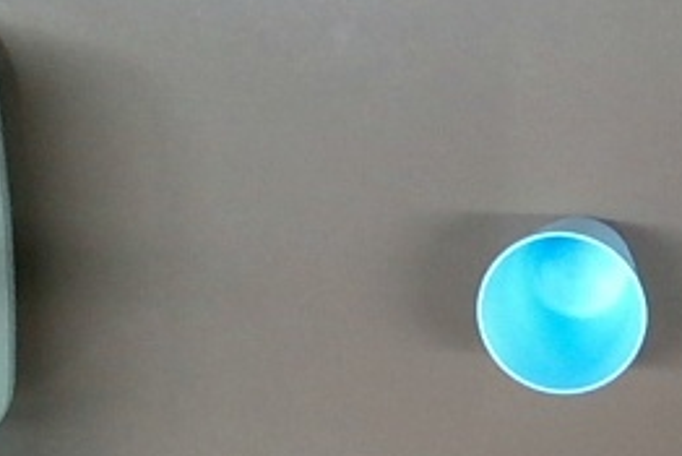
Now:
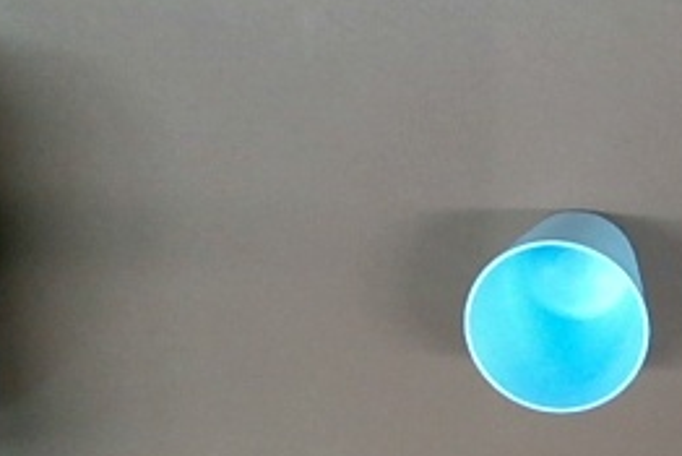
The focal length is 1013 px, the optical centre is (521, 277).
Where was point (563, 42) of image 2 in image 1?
[574, 61]
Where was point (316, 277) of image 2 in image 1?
[333, 271]
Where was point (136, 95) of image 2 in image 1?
[177, 94]
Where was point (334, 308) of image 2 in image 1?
[348, 302]
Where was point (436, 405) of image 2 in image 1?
[439, 397]
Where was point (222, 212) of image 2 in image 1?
[249, 207]
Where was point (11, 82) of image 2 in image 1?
[60, 78]
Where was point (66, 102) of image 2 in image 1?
[110, 99]
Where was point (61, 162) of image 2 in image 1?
[100, 155]
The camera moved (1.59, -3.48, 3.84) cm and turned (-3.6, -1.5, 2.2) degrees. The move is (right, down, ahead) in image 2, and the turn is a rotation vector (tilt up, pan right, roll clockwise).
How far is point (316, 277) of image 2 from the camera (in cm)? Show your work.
Match in image 1: (333, 271)
Lens distortion: small
With the camera's turn undone = (333, 271) rotated by (3.6, 1.5, -2.2) degrees = (359, 214)
Parallax in y = 214 - 277 = -63 px
Pixels from centre = 214 - 277 = -63 px
Depth = (focal length * move down - pixels from centre * move ahead) / parallax = (1013 * (-3.48) - (-63) * 3.84) / (-63) = (-3525.24 - (-241.92)) / (-63) = -3283.32 / (-63) = 52.1 cm
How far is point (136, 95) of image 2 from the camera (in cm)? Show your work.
Match in image 1: (177, 94)
Lens distortion: small
With the camera's turn undone = (177, 94) rotated by (3.6, 1.5, -2.2) degrees = (194, 42)
Parallax in x = 194 - 136 = 58 px
Pixels from centre = 194 - 521 = -327 px
Depth = (focal length * move right - pixels from centre * move ahead) / parallax = (1013 * 1.59 - (-327) * 3.84) / 58 = (1610.67 - (-1255.68)) / 58 = 2866.35 / 58 = 49.4 cm
